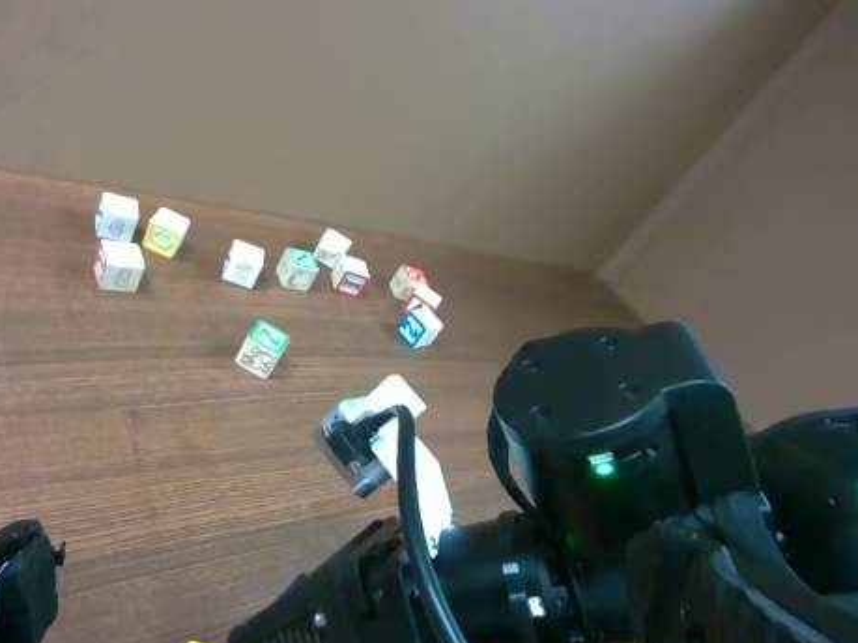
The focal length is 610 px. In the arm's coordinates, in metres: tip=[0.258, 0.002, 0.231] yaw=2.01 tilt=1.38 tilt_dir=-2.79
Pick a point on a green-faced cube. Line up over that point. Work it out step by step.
Green-faced cube: at (264, 350)
Spot straight below the gripper: below the image
Gap right in the image: about 0.035 m
Gap up in the image: about 0.322 m
Image right, in the arm's axes = (cos(yaw), sin(yaw)) = (cos(2.01), sin(2.01)) = (-0.425, 0.905)
Image up, in the arm's axes = (-sin(yaw), cos(yaw)) = (-0.905, -0.425)
Move = gap right * image right + gap up * image up = 0.035 * (-0.425, 0.905) + 0.322 * (-0.905, -0.425) = (-0.306, -0.105) m
Goal = tip + move = (0.258, 0.002) + (-0.306, -0.105) = (-0.048, -0.103) m
Length of the move = sqrt((-0.306)^2 + (-0.105)^2) = 0.324 m
Lined up before the move (within 0.02 m)? 0.324 >= 0.02, so no
